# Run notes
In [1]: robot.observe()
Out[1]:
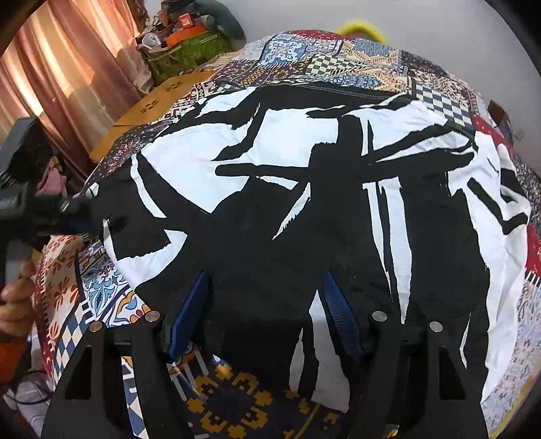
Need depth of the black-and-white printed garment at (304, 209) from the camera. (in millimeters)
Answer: 128
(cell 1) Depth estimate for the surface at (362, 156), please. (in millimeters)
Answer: 139
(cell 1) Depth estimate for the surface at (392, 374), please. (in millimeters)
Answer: 42
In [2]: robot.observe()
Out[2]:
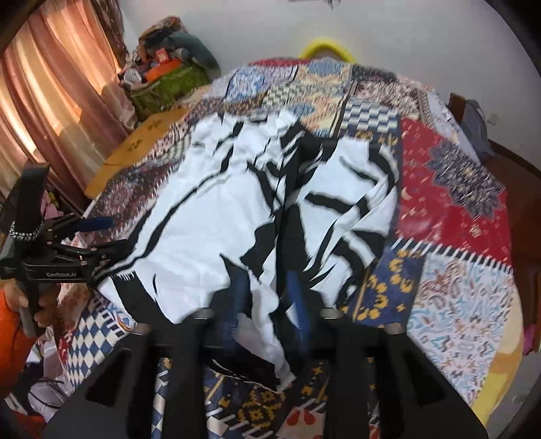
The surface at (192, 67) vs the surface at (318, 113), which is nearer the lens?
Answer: surface at (318, 113)
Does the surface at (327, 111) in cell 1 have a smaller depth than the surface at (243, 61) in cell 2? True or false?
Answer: True.
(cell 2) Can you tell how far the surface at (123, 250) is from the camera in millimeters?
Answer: 189
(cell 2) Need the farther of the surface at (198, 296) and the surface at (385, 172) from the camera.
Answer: surface at (385, 172)
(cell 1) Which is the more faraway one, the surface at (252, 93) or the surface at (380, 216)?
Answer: surface at (252, 93)
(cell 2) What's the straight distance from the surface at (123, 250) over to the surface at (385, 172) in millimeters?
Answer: 278
